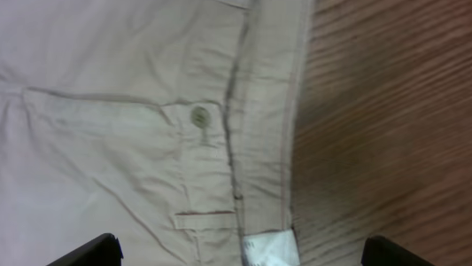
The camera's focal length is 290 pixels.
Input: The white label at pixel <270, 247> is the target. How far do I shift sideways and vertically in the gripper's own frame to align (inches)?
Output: Right by 1.0 inches, down by 4.5 inches
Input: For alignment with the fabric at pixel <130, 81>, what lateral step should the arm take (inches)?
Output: Left by 3.9 inches
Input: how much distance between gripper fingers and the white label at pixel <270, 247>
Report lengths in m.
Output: Roughly 0.167 meters
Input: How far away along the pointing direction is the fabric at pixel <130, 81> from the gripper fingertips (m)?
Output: Roughly 0.181 meters
